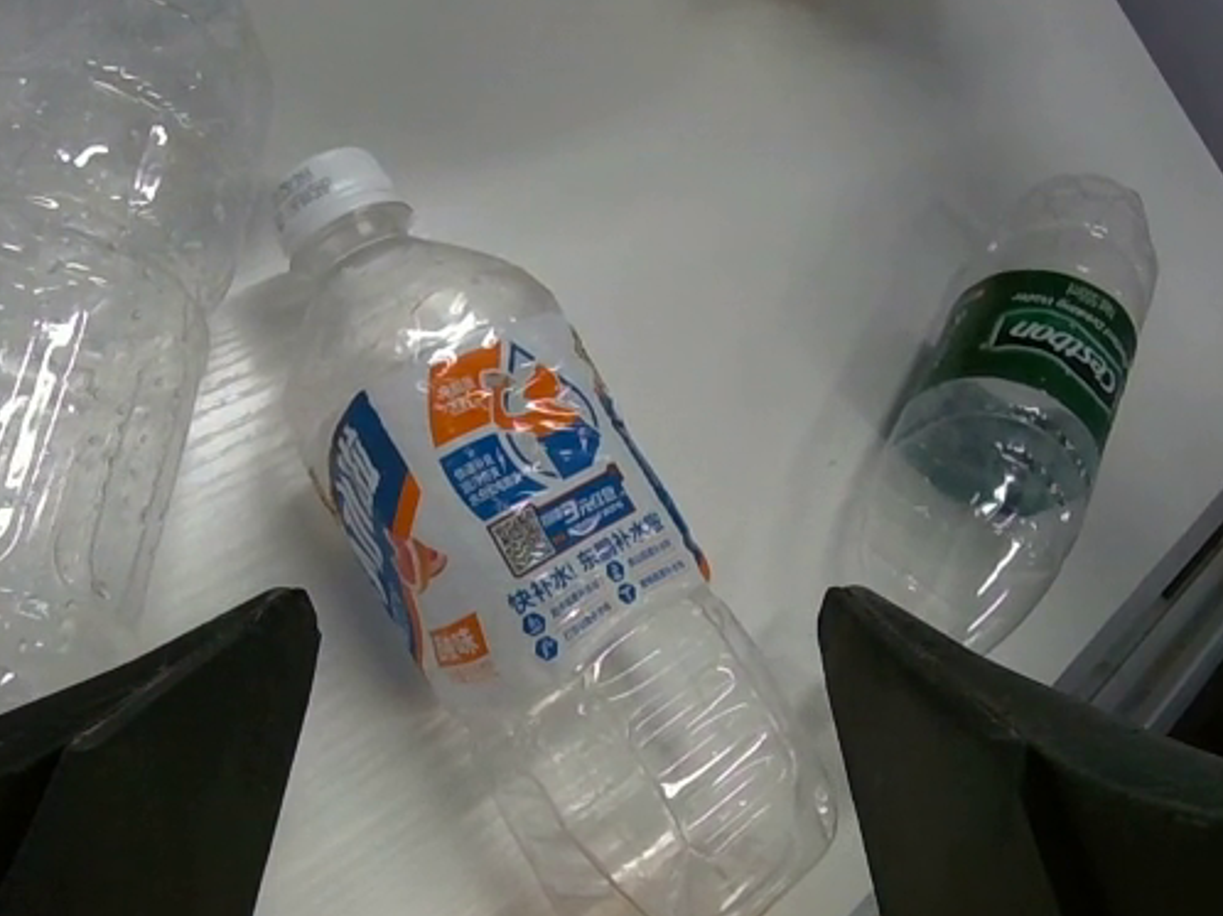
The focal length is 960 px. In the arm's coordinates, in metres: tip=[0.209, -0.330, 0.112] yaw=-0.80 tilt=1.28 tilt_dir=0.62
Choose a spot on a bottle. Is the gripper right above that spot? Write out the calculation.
Bottle: pixel (526, 548)
Spot straight below the gripper: (444, 669)
Offset right in the picture ≈ 0.009 m
Offset up in the picture ≈ 0.022 m
Picture right, in the arm's axes = (cos(yaw), sin(yaw)) = (cos(-0.80), sin(-0.80)) = (0.697, -0.717)
Picture up, in the arm's axes = (-sin(yaw), cos(yaw)) = (0.717, 0.697)
Move = offset right × picture right + offset up × picture up = 0.009 × (0.697, -0.717) + 0.022 × (0.717, 0.697) = (0.022, 0.009) m
New position = tip + move = (0.209, -0.330) + (0.022, 0.009) = (0.231, -0.321) m
Length of the move = √(0.022² + 0.009²) = 0.024 m
Lined up (within 0.02 m)? 0.024 ≥ 0.02, so no
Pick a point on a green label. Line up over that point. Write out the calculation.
Green label: pixel (1032, 327)
Spot straight below the gripper: (444, 669)
Offset right in the picture ≈ 0.180 m
Offset up in the picture ≈ 0.119 m
Picture right, in the arm's axes = (cos(yaw), sin(yaw)) = (cos(-0.80), sin(-0.80)) = (0.697, -0.717)
Picture up, in the arm's axes = (-sin(yaw), cos(yaw)) = (0.717, 0.697)
Move = offset right × picture right + offset up × picture up = 0.180 × (0.697, -0.717) + 0.119 × (0.717, 0.697) = (0.211, -0.046) m
New position = tip + move = (0.209, -0.330) + (0.211, -0.046) = (0.420, -0.376) m
Length of the move = √(0.211² + (-0.046)²) = 0.216 m
Lined up to begin with (within 0.02 m)? 0.216 ≥ 0.02, so no
